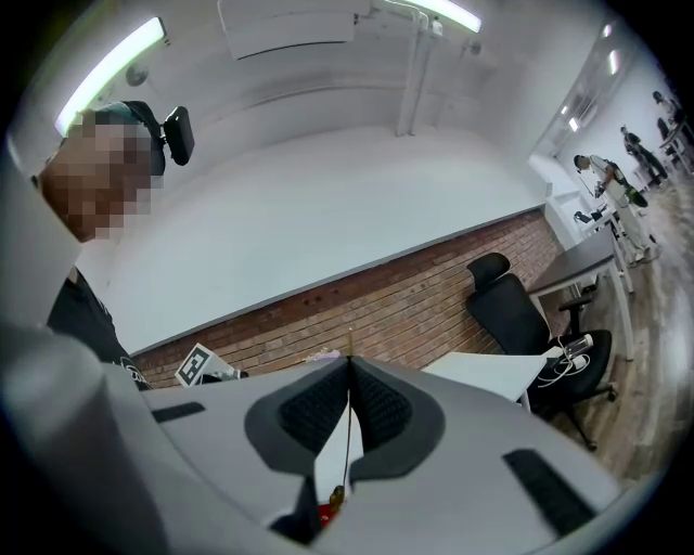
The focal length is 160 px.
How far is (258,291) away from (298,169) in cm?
108.5

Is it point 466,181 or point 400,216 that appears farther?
point 466,181

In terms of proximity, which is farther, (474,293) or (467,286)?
(467,286)

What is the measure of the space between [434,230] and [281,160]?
1479mm

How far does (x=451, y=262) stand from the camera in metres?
1.10

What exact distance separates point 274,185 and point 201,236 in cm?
71.3

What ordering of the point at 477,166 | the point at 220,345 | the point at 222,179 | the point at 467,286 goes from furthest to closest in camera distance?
the point at 477,166, the point at 222,179, the point at 467,286, the point at 220,345

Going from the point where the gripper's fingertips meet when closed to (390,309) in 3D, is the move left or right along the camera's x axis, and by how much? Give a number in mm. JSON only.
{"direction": "right", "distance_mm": 262}

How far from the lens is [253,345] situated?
0.89m

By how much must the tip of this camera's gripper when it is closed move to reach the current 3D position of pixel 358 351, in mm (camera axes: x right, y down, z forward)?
(59, 372, 784)

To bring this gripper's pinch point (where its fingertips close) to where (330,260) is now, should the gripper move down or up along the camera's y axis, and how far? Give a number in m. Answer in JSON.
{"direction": "up", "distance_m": 0.150}

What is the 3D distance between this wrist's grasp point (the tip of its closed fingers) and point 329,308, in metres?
0.89

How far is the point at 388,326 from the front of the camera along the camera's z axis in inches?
37.09

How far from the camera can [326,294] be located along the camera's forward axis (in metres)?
1.01

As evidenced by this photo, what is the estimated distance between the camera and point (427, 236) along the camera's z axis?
1.00 m

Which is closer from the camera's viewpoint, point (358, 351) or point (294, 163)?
point (358, 351)

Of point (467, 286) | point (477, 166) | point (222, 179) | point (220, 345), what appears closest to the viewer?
point (220, 345)

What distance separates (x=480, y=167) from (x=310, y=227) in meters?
2.09

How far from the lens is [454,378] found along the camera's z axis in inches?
22.46

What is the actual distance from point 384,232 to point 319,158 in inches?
39.06

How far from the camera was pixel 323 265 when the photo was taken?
0.92m

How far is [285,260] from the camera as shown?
92.6 centimetres

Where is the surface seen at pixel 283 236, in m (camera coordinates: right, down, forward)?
(-0.418, -0.260, 0.985)

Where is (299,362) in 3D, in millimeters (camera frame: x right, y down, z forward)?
(-286, 491, 865)

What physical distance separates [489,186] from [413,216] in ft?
3.83

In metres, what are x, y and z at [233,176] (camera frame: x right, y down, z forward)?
(-1.122, -0.987, 1.245)

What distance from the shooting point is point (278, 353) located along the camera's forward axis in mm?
878
